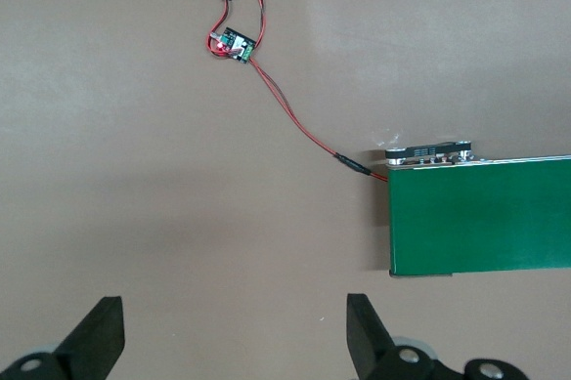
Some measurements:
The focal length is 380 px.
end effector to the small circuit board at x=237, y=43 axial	15.7 inches.
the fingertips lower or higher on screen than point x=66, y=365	Higher.
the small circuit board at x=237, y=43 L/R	Left.
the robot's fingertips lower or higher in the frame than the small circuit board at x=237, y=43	Lower.
